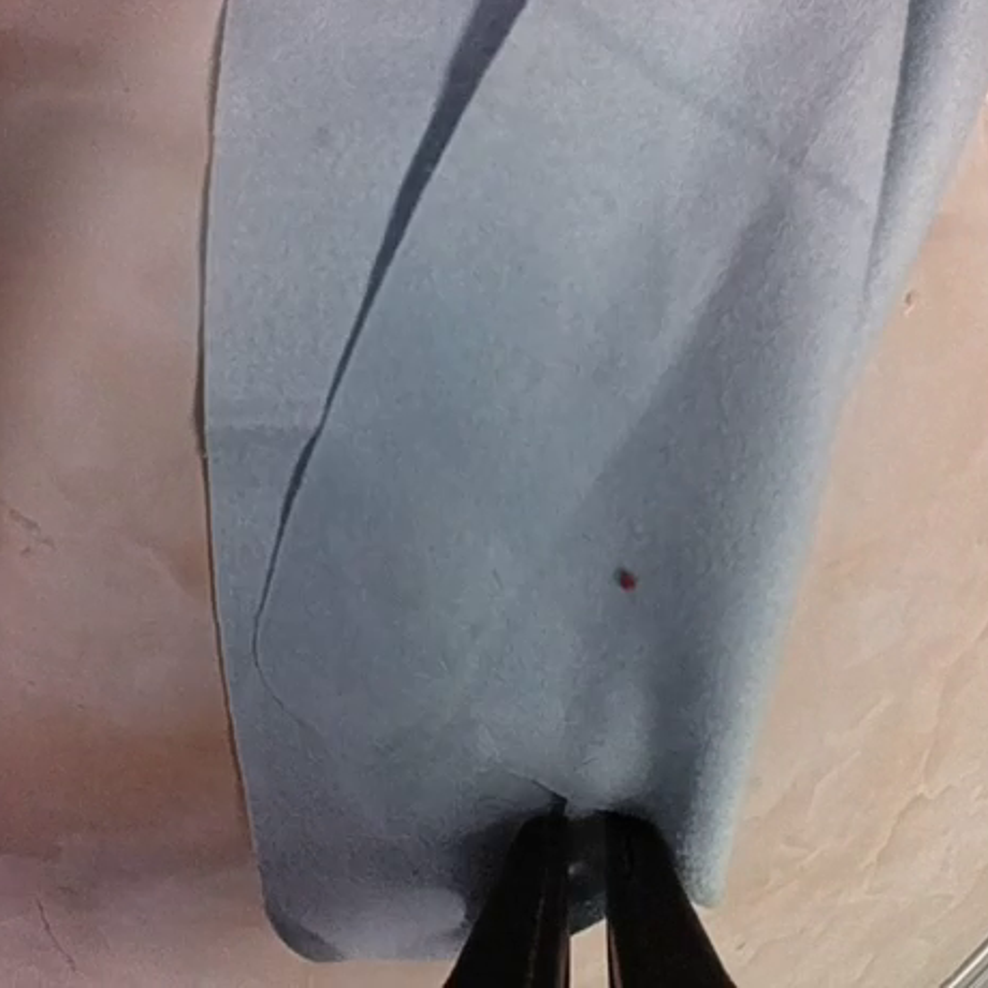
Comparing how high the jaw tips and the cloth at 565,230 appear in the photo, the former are lower.
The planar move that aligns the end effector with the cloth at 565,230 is 0.2 centimeters left and 7.7 centimeters up.
